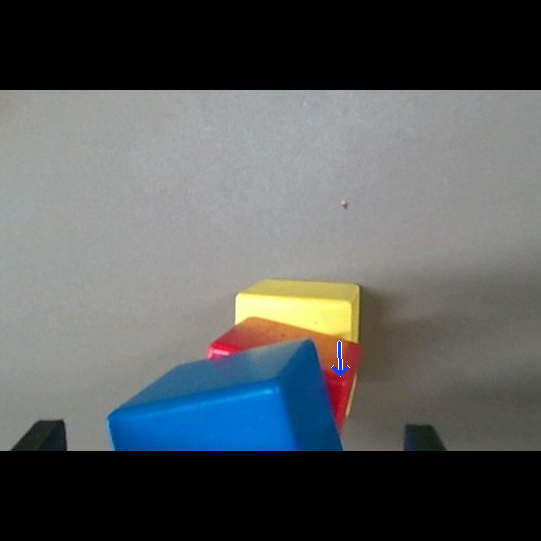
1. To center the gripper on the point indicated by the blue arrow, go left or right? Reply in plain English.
For alignment with the point indicated by the blue arrow, the direction of travel is right.
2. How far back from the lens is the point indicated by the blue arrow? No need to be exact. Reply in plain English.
The camera depth at the point indicated by the blue arrow is 202 mm.
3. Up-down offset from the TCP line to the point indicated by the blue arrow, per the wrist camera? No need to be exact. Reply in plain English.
In the wrist camera image, the vertical offset of the point indicated by the blue arrow from the gripper's pointing line is 5 mm up.
